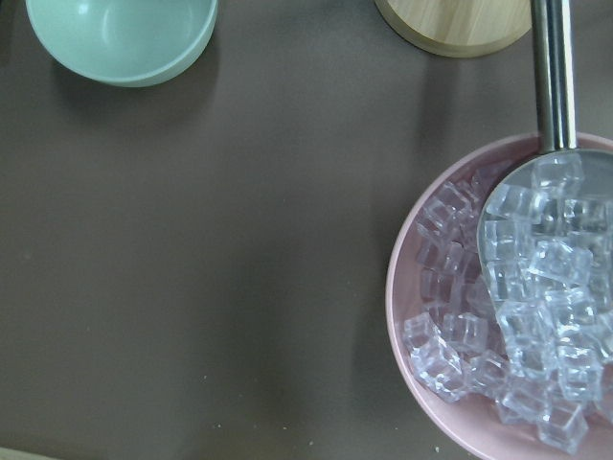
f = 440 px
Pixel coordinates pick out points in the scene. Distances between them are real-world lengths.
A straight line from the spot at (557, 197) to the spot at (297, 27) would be 23.7 centimeters long.
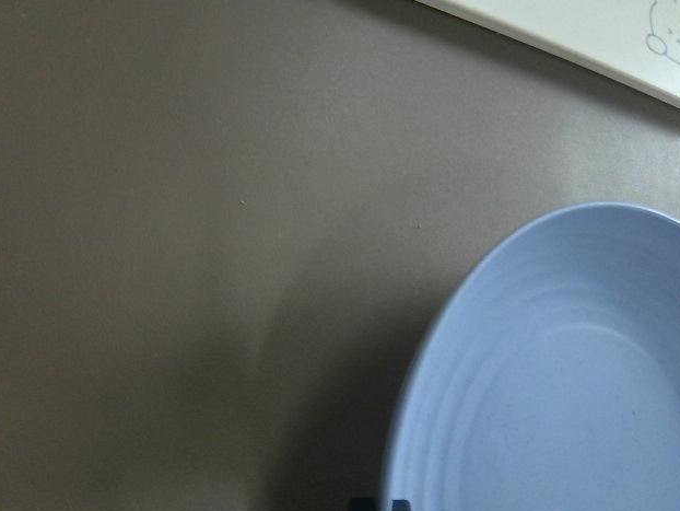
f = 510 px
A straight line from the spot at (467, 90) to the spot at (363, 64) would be 5.4 centimeters long.
